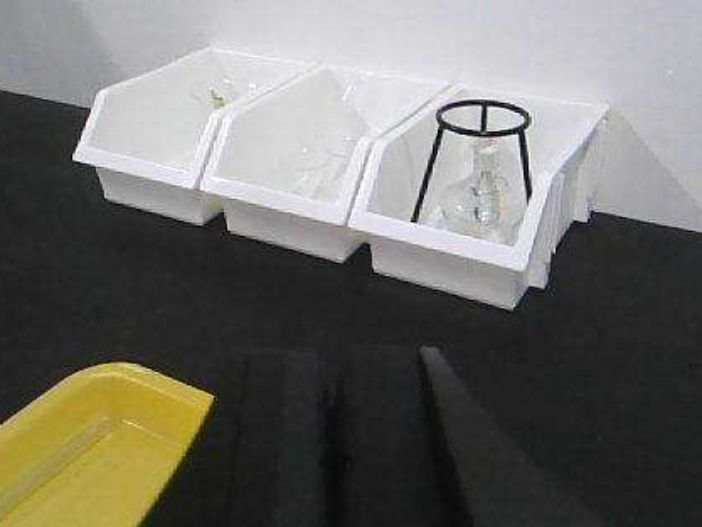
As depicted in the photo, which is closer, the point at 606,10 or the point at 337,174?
the point at 606,10

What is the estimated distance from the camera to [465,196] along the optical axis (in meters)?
0.752

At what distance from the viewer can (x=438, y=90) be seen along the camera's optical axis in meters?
0.843

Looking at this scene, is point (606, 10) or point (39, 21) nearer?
point (606, 10)

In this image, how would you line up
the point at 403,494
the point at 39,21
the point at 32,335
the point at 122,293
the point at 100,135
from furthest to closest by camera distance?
the point at 39,21
the point at 100,135
the point at 122,293
the point at 32,335
the point at 403,494

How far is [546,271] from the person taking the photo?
0.698 meters

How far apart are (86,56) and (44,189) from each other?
267mm

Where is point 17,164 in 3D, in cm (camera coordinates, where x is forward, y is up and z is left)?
(96.2, 11.6, 39.0)

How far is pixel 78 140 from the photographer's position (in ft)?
3.368

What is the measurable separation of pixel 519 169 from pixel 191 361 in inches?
12.57

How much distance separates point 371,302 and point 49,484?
0.287 m

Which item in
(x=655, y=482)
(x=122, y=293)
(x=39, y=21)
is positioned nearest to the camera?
(x=655, y=482)

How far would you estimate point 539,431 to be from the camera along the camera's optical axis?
0.566 m

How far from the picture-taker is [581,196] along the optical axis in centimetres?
79.6

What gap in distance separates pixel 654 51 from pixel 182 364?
1.617 ft

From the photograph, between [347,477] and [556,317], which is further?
[556,317]

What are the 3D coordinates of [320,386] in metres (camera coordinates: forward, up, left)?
(0.103, -0.015, 0.004)

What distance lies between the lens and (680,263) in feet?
2.458

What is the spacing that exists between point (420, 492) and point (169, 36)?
0.988m

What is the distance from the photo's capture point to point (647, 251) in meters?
0.767

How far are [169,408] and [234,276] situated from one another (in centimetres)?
20.2

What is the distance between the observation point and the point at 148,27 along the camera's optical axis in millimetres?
1011

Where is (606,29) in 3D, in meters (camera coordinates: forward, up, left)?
(0.754, 0.214, -0.234)
